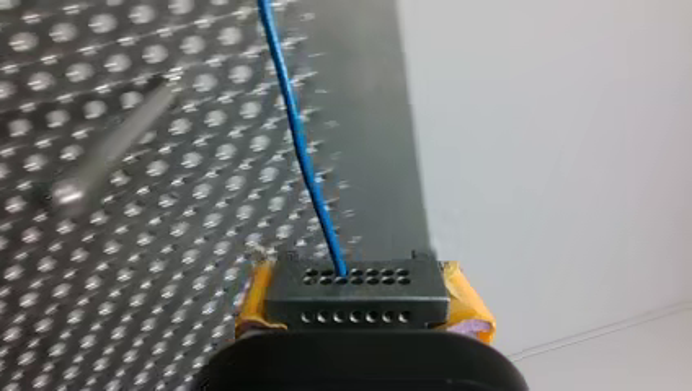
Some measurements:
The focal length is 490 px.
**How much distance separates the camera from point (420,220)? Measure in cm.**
Approximately 32.5 cm.

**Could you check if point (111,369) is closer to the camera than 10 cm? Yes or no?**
No.

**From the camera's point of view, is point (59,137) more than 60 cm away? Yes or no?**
No.

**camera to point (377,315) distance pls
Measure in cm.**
Approximately 11.2 cm.

